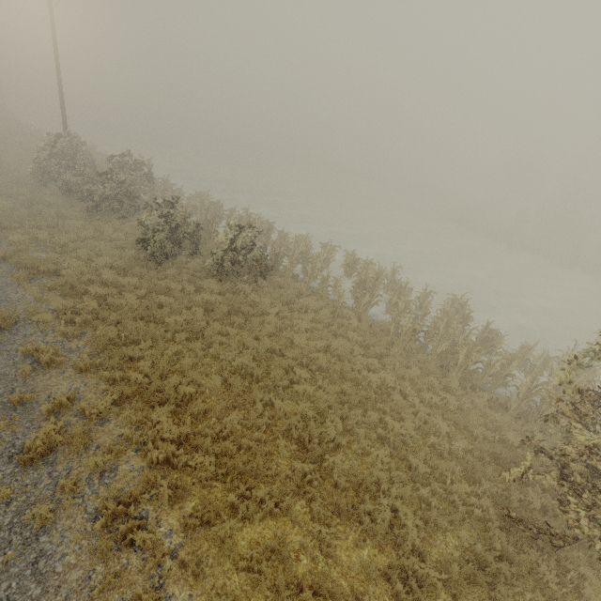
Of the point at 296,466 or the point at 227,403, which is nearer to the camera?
the point at 296,466

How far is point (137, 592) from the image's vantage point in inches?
178

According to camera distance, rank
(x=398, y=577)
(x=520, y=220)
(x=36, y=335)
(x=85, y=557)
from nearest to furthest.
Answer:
(x=85, y=557), (x=398, y=577), (x=36, y=335), (x=520, y=220)

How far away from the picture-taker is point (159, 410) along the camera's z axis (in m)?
7.26

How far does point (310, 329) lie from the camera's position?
11.9m

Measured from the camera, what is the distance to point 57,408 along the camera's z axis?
6.95 m

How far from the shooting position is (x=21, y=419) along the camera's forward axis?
262 inches

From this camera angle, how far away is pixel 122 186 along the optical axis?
17531 mm

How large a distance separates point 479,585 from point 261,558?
4.10m

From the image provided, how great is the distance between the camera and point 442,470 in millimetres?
7520

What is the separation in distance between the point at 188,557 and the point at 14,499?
3.31 m

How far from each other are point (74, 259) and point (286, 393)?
11.7 meters

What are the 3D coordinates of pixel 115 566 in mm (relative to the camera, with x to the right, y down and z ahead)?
(-3006, 4315, 4871)

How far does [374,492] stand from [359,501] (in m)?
0.40

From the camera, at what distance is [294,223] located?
87.7ft

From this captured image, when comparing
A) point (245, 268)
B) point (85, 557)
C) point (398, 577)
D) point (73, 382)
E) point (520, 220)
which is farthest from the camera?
point (520, 220)

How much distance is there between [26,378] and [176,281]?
6.53 meters

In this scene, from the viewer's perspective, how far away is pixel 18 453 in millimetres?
6051

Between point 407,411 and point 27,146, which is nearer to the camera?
point 407,411

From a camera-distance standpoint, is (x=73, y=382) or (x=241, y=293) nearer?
(x=73, y=382)

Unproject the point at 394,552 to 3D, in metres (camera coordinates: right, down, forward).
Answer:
(1.87, 5.00, 5.96)

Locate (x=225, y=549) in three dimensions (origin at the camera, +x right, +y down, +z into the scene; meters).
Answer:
(-1.32, 4.40, 5.31)
